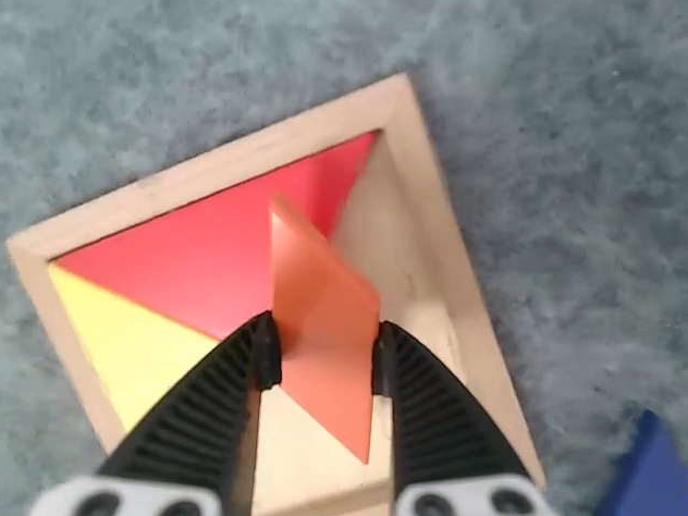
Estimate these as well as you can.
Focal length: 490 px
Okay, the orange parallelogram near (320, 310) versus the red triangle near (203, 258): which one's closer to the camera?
The orange parallelogram is nearer.
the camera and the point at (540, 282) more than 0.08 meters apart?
yes
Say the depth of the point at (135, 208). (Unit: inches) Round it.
Close to 6 inches.
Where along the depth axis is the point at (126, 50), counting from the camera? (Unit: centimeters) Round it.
The point at (126, 50) sits about 14 centimeters away.
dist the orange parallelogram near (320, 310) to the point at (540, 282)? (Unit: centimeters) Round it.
Roughly 6 centimeters.
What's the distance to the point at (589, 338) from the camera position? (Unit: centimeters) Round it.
It's about 14 centimeters away.
